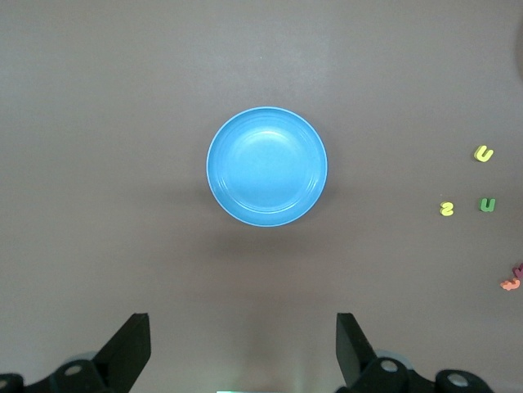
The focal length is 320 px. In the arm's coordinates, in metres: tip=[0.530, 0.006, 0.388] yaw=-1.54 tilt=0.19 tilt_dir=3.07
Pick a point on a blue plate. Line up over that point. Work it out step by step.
Blue plate: pixel (267, 165)
Going straight down, the gripper lands at: (262, 175)
Gap right in the image ≈ 0.009 m
Gap up in the image ≈ 0.016 m
Image right, in the arm's axes = (cos(yaw), sin(yaw)) = (cos(-1.54), sin(-1.54)) = (0.031, -1.000)
Image up, in the arm's axes = (-sin(yaw), cos(yaw)) = (1.000, 0.031)
Move = gap right · image right + gap up · image up = 0.009 · (0.031, -1.000) + 0.016 · (1.000, 0.031) = (0.016, -0.009) m
Target = tip + move = (0.530, 0.006) + (0.016, -0.009) = (0.546, -0.003) m
Length of the move = √(0.016² + (-0.009)²) = 0.018 m
Lined up before moving (within 0.02 m)? 0.018 < 0.02, so yes
